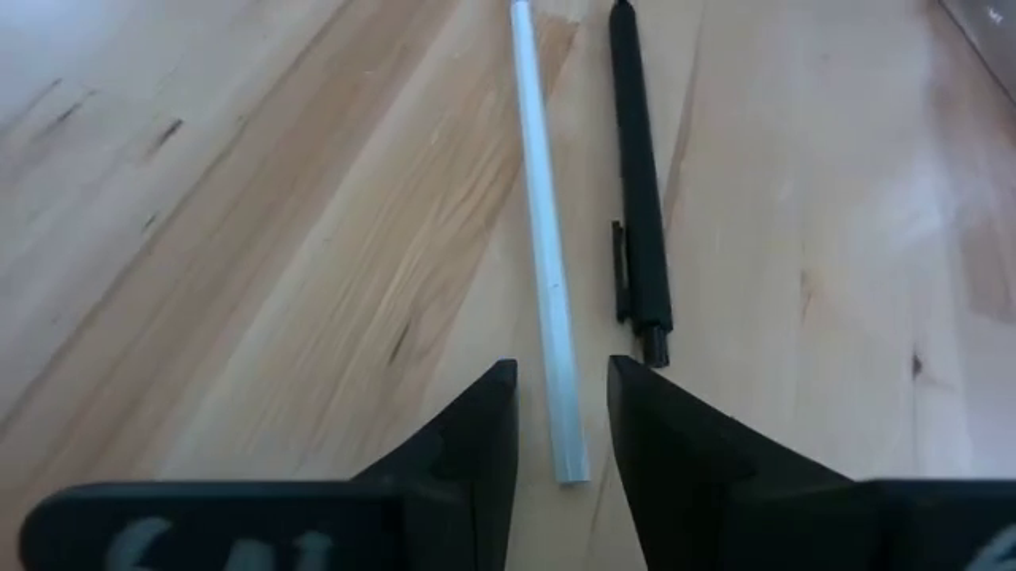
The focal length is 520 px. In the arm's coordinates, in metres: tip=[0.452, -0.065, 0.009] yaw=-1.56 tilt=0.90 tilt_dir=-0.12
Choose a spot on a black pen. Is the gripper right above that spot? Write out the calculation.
Black pen: pixel (640, 287)
Where the gripper would land: (548, 398)
Error right in the picture ≈ 0.023 m
Error up in the picture ≈ 0.028 m
Picture right, in the arm's axes = (cos(yaw), sin(yaw)) = (cos(-1.56), sin(-1.56)) = (0.011, -1.000)
Picture up, in the arm's axes = (-sin(yaw), cos(yaw)) = (1.000, 0.011)
Move = error right · picture right + error up · picture up = 0.023 · (0.011, -1.000) + 0.028 · (1.000, 0.011) = (0.028, -0.023) m
Goal = tip + move = (0.452, -0.065) + (0.028, -0.023) = (0.480, -0.088) m
Distance to move = √(0.028² + (-0.023)²) = 0.036 m
Lined up (within 0.02 m)? 0.036 ≥ 0.02, so no
